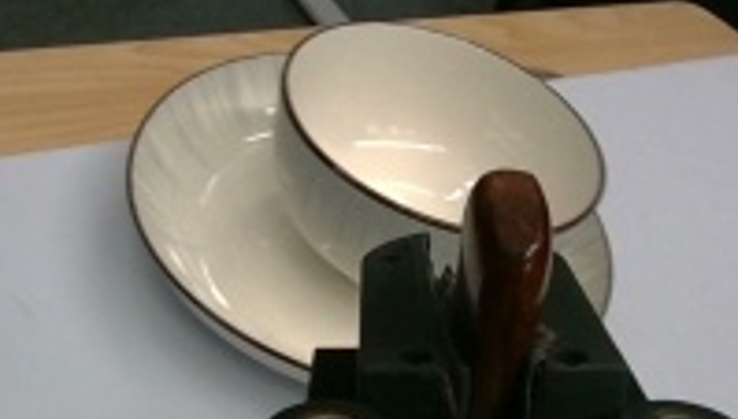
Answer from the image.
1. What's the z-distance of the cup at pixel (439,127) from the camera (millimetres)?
313 millimetres
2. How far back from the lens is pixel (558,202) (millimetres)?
271 millimetres
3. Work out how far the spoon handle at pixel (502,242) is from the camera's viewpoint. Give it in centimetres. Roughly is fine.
8 centimetres
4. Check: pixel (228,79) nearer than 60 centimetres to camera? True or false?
true
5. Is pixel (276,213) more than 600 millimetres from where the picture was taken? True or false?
false
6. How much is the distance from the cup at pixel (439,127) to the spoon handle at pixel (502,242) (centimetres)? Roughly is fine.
24 centimetres
